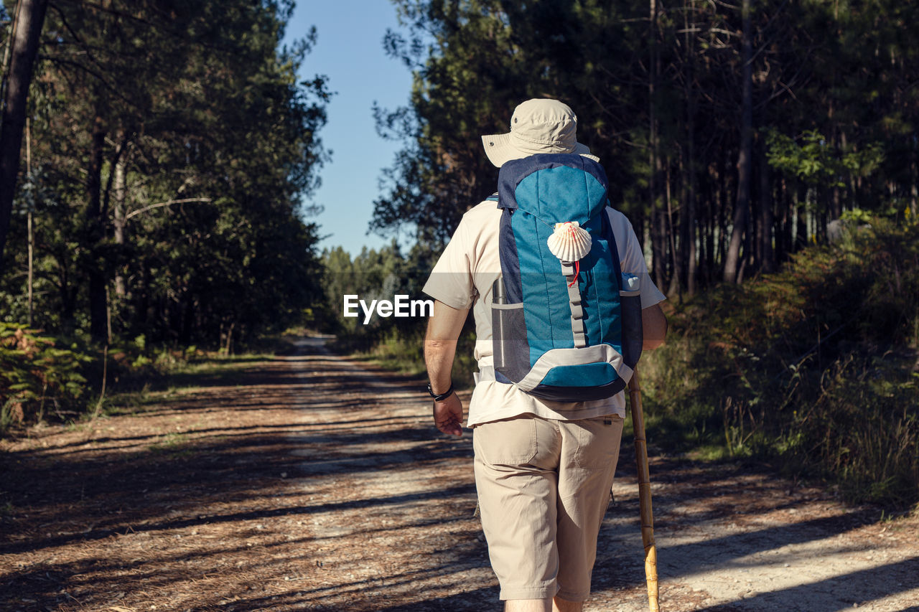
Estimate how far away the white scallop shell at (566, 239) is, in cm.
238.1
